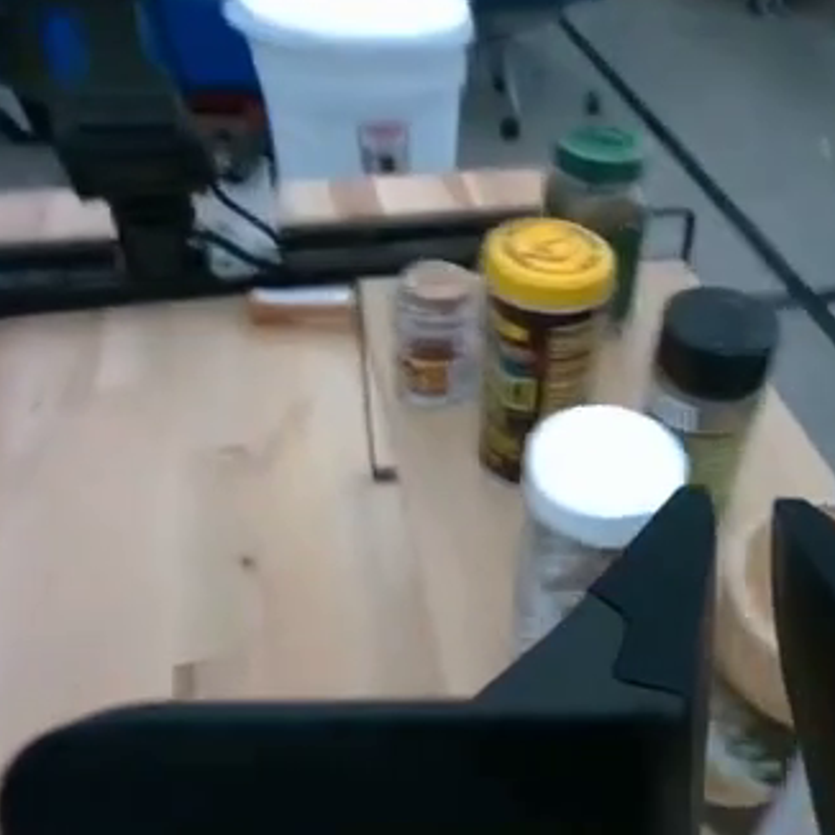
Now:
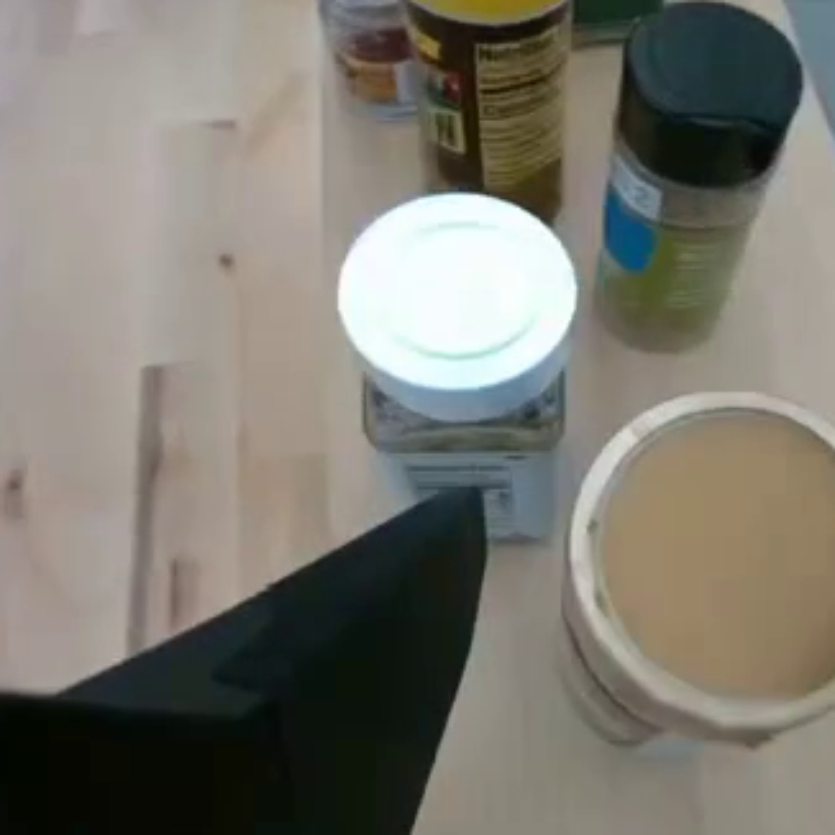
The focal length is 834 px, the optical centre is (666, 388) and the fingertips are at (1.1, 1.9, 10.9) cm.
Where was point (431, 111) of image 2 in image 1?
[510, 381]
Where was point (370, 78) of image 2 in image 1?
[430, 374]
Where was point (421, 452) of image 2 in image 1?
[574, 588]
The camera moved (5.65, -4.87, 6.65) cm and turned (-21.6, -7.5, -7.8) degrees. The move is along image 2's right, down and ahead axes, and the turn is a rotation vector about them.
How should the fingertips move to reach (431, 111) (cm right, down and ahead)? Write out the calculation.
In image 1: (510, 381)
Lens distortion: small
Corrected for the turn = (510, 381) rotated by (21.6, 7.5, 7.8) degrees = (639, 37)
Disparity in x = 639 - 431 = 208 px
Pixels from centre = 639 - 666 = -27 px
Depth = (focal length * move right - pixels from centre * move ahead) / disparity = (834 * 5.65 - (-27) * 6.65) / 208 = (4712.1 - (-179.55)) / 208 = 4891.65 / 208 = 23.5 cm
Right of the camera = (x - centre x) * depth / focal length = (431 - 666) * 23.5 / 834 = -6.6 cm
Down from the camera = (y - centre y) * depth / focal length = (111 - 388) * 23.5 / 834 = -7.8 cm
From the fingertips = (right, down, depth) - fingertips = (-6.6, -7.8, 23.5) - (1.1, 1.9, 10.9) = (-7.7, -9.7, 12.6) cm
Between the fingers? no
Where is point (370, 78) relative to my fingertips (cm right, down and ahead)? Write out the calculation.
In image 1: (430, 374)
Lens distortion: small
Corrected for the turn = (430, 374) rotated by (21.6, 7.5, 7.8) degrees = (557, 20)
Disparity in x = 557 - 370 = 187 px
Pixels from centre = 557 - 666 = -109 px
Depth = (focal length * move right - pixels from centre * move ahead) / disparity = (834 * 5.65 - (-109) * 6.65) / 187 = (4712.1 - (-724.85)) / 187 = 5436.95 / 187 = 29.1 cm
Right of the camera = (x - centre x) * depth / focal length = (370 - 666) * 29.1 / 834 = -10.3 cm
Down from the camera = (y - centre y) * depth / focal length = (78 - 388) * 29.1 / 834 = -10.8 cm
From the fingertips = (right, down, depth) - fingertips = (-10.3, -10.8, 29.1) - (1.1, 1.9, 10.9) = (-11.4, -12.7, 18.2) cm
Between the fingers? no
